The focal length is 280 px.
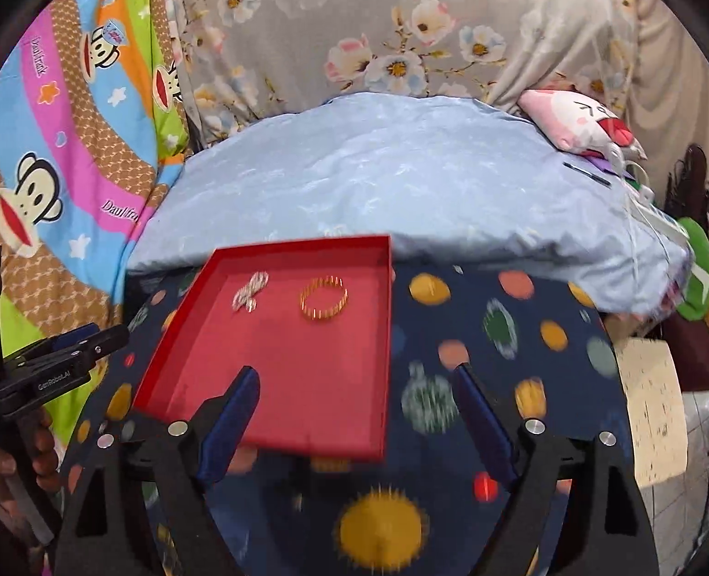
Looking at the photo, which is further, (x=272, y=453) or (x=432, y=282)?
(x=432, y=282)

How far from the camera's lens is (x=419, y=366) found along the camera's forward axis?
25.5cm

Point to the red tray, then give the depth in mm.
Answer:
(308,400), 244 mm

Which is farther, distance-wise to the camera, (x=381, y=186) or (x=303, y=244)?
(x=381, y=186)

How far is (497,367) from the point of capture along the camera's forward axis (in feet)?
0.788

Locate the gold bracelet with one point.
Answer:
(324, 300)

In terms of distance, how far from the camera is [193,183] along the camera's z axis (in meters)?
0.615

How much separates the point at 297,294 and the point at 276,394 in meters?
0.132

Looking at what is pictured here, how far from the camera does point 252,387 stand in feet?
0.341

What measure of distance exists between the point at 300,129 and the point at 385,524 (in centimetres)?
96.3

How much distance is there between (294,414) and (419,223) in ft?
0.902

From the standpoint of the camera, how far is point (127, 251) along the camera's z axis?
429mm

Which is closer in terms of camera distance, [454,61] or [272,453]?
[272,453]

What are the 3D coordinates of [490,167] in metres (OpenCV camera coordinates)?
(0.272, -0.243, 0.487)

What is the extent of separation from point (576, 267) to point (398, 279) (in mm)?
275

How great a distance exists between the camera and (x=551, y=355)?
0.777 ft

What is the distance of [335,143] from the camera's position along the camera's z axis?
64.5 cm

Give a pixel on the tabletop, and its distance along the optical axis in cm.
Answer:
(515, 318), 27.8 cm

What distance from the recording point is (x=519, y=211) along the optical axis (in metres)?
0.364

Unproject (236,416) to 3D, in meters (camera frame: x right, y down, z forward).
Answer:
(-0.042, 0.045, 0.087)
